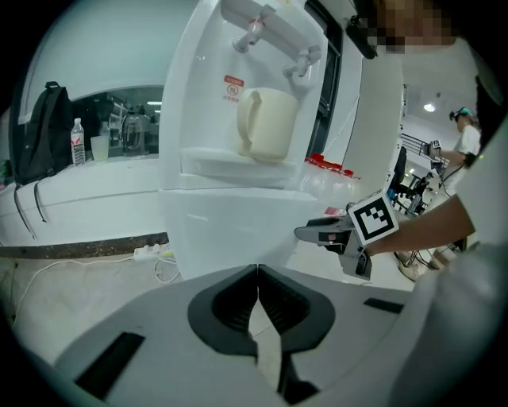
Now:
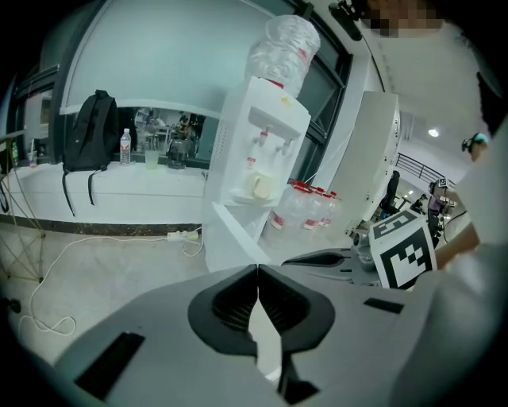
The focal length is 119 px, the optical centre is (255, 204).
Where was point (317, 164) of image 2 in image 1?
[322, 140]
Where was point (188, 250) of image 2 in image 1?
[162, 274]
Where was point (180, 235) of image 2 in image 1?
[150, 252]
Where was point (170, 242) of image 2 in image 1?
[138, 263]
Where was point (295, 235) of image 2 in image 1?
hidden
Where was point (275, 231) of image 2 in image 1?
hidden
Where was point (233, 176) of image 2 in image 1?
[190, 110]
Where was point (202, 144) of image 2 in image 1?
hidden
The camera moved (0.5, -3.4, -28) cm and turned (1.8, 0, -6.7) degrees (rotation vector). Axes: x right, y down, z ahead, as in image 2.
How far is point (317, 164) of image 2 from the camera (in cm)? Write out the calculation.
Same point in image 1: (322, 140)
Lens distortion: too large to triangulate
Depth ≈ 141.4 cm
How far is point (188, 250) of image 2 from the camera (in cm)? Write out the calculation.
Same point in image 1: (162, 274)
Lens distortion: too large to triangulate
Depth ≈ 62.4 cm
